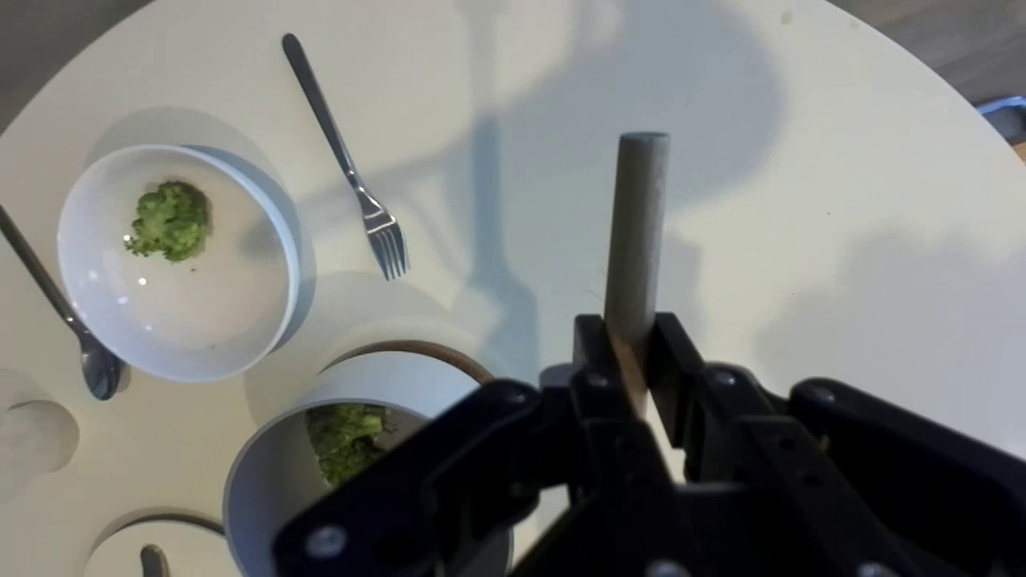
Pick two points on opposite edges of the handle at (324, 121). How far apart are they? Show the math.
Physical size ≈ 12.3 cm
Edge pixels: (286, 34), (356, 191)
Size in pixels = √((356 − 286)² + (191 − 34)²) = 172 px
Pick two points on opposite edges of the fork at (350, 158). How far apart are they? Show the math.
Physical size ≈ 19.2 cm
Edge pixels: (296, 37), (402, 275)
Size in pixels = √((402 − 296)² + (275 − 37)²) = 261 px
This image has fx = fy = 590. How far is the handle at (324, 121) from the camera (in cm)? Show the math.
Depth = focal length × physical size ÷ size in pixels = 590 × 12.3 ÷ 172 = 42.2 cm
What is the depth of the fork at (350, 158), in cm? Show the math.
Depth = focal length × physical size ÷ size in pixels = 590 × 19.2 ÷ 261 = 43.4 cm
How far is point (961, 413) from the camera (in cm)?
46.6
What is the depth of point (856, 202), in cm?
43.1
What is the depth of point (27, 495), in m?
0.558
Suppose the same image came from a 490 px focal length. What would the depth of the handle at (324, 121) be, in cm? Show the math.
Depth = focal length × physical size ÷ size in pixels = 490 × 12.3 ÷ 172 = 35.0 cm
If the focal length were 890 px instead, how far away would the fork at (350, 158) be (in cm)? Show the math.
Depth = focal length × physical size ÷ size in pixels = 890 × 19.2 ÷ 261 = 65.5 cm
